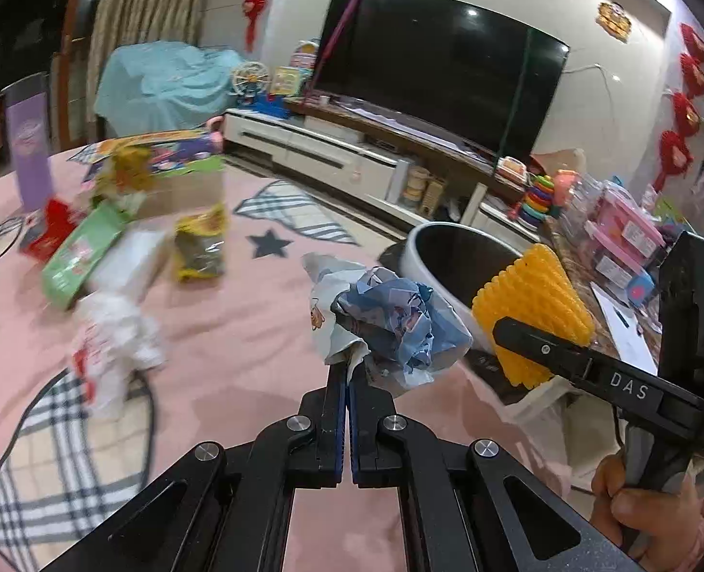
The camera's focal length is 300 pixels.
Question: Is the gap between the camera and the picture book at (165, 152) smaller than 63 centimeters? Reply YES or NO.
Answer: YES.

Question: Is the gap between the camera and the white plastic bag at (112, 345) smaller than 22 centimeters? Reply YES or NO.
Answer: YES.

Question: Is the gap between the camera and the yellow packet at (201, 246) smaller than 9 centimeters? Reply YES or NO.
Answer: NO.

Question: Is the gap between the camera and the crumpled blue-and-white paper wrapper at (391, 325) smaller than 24 centimeters? Reply YES or NO.
Answer: YES.

Question: Is the gap between the camera and the surface at (379, 274) smaller than 7.9 centimeters? Reply YES or NO.
Answer: NO.

